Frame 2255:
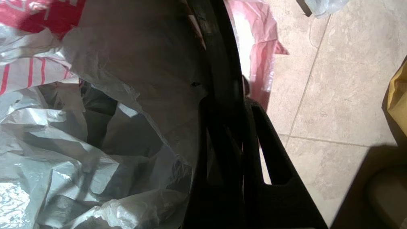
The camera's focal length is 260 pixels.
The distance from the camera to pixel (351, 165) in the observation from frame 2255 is 498 mm.
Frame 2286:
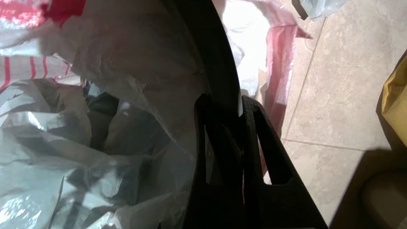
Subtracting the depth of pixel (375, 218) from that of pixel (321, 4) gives -163 mm.
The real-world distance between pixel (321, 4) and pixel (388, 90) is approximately 224 mm.
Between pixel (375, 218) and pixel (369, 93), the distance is 245 mm.
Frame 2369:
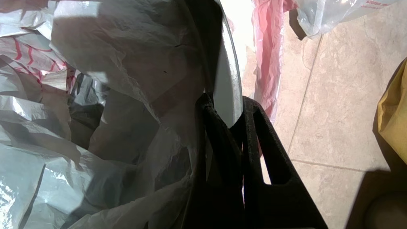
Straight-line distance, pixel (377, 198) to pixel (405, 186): 67 mm.
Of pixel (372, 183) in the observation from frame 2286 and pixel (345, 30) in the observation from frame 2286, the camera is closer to pixel (345, 30) in the observation from frame 2286.
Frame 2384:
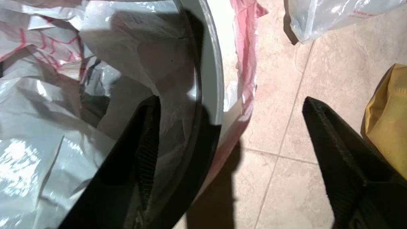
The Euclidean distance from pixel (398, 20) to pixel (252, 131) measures 340 mm.
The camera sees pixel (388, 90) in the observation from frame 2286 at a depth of 435 mm.
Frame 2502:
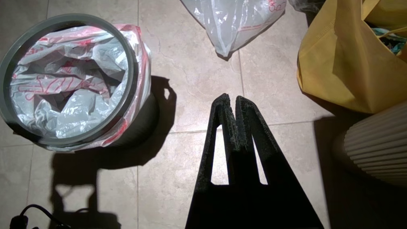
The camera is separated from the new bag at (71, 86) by 529 mm.
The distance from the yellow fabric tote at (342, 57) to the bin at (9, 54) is 664 mm.
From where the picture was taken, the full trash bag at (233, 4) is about 677 mm away.
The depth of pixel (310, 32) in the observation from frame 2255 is 385 mm.
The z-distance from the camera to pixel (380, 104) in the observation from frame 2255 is 451 mm.
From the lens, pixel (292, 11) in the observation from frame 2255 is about 368 mm away.
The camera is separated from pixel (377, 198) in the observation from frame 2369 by 499 mm.
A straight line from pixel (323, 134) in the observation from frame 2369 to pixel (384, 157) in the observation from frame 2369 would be 150 mm long.
